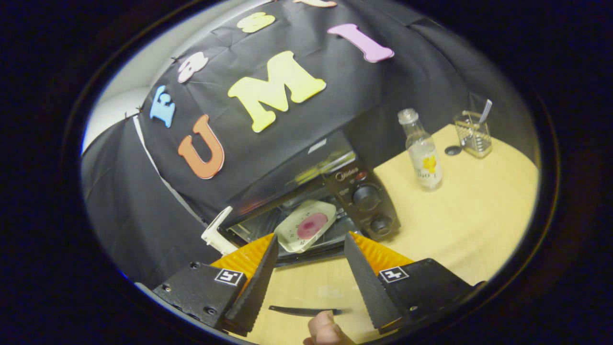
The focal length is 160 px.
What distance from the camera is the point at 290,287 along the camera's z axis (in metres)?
0.256

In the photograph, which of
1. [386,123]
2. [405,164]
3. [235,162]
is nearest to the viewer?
[405,164]

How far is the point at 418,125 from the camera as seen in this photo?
22.3 centimetres

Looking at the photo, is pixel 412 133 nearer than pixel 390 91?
Yes

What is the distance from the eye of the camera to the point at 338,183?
8.12 inches

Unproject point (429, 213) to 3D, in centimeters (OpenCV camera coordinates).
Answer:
(24.8, 8.8, 22.8)

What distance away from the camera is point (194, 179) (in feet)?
2.327

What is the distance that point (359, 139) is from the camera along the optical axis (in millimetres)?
548

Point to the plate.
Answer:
(306, 226)

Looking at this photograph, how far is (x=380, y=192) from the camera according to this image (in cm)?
20.2

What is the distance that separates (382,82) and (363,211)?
0.553 m

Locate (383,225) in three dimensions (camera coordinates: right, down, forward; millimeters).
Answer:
(123, 92, 214)

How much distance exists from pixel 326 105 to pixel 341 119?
3.18 inches

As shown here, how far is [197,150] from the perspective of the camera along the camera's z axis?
63.7 centimetres

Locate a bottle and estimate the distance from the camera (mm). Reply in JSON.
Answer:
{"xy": [422, 151], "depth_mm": 231}

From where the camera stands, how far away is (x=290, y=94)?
0.507 m

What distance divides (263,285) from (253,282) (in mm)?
18

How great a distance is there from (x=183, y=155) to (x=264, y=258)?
894 mm

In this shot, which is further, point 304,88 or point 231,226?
point 304,88

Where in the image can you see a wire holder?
(474, 135)
